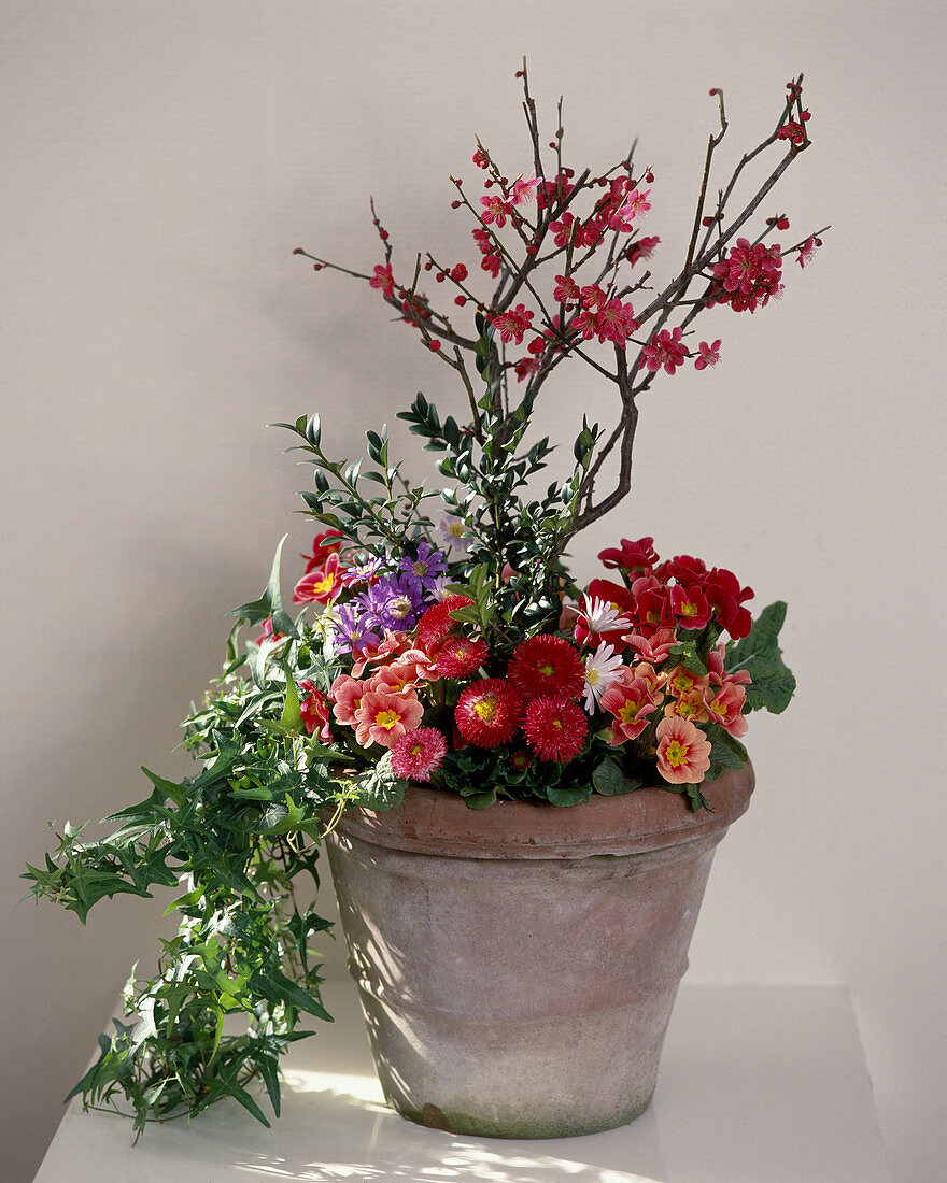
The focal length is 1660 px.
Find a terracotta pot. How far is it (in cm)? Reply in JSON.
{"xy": [523, 949], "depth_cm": 105.8}
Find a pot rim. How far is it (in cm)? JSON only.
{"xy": [553, 821], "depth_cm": 102.7}
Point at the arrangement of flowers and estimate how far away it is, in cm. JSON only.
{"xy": [451, 612], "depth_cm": 103.2}
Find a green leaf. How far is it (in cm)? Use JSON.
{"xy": [764, 661], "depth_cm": 113.6}
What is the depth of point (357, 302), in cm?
127.8
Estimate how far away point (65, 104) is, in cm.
125.7
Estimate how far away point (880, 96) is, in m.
1.250
